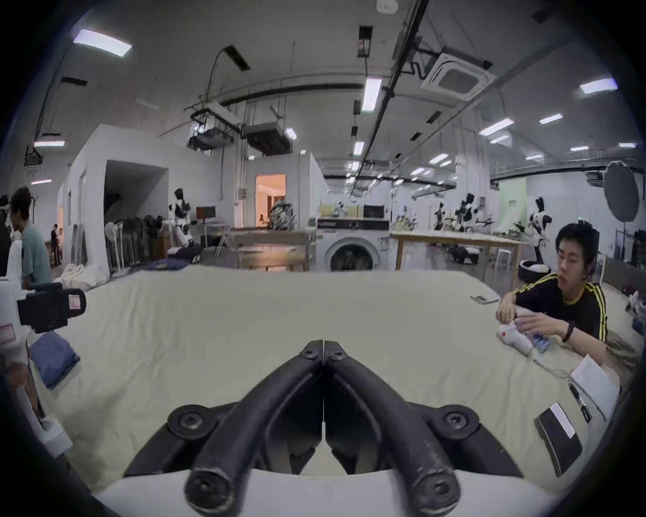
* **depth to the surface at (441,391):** 0.25 metres
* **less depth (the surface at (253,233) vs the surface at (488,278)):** The surface at (253,233)
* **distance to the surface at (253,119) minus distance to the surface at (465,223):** 1.66 metres
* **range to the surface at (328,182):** 7.19 metres
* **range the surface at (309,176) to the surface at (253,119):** 2.88 metres
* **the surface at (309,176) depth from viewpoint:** 6.02 metres
